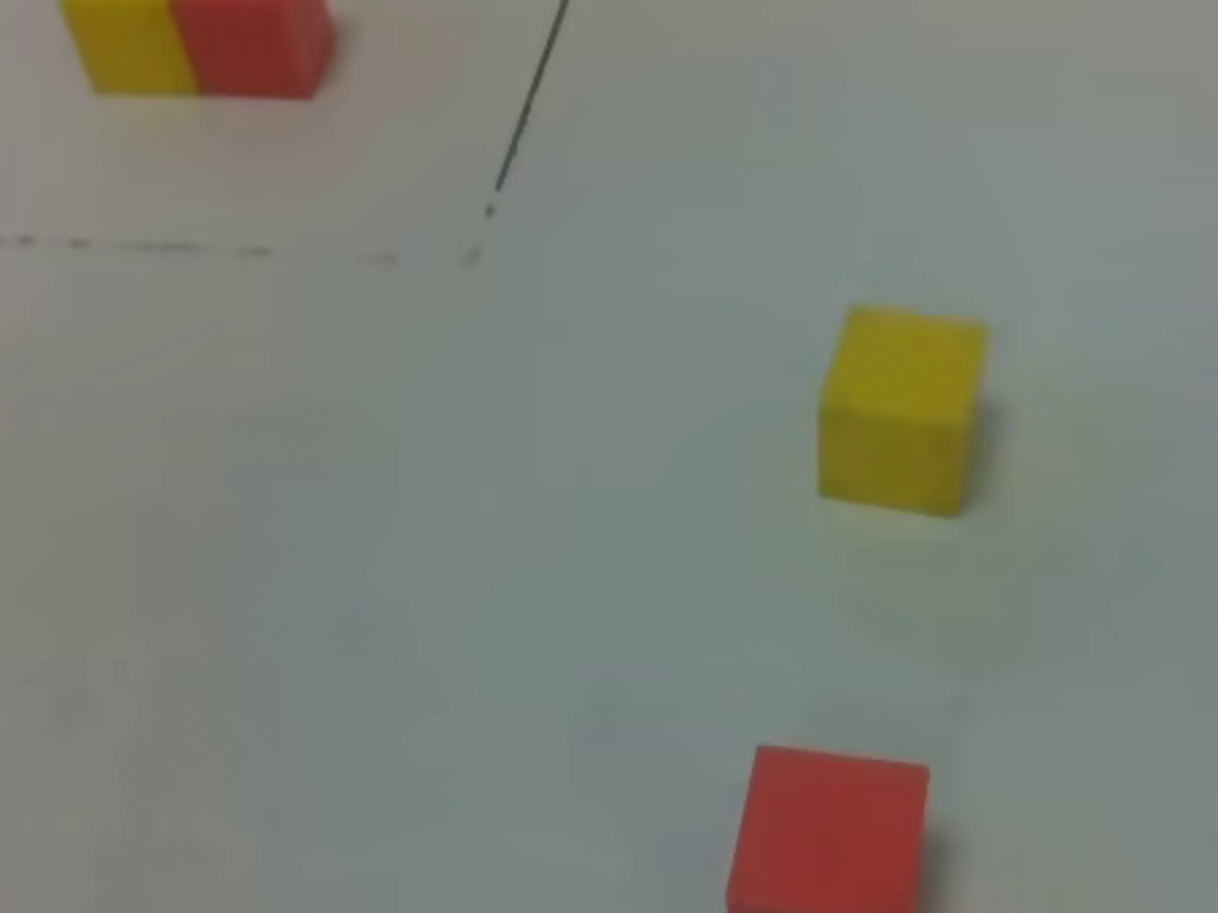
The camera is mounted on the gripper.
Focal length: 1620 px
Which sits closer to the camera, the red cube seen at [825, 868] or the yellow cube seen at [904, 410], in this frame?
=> red cube
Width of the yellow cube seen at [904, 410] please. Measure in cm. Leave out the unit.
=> 4.3
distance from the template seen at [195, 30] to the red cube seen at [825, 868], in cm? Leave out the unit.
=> 39.8
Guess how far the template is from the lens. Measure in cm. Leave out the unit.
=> 57.2
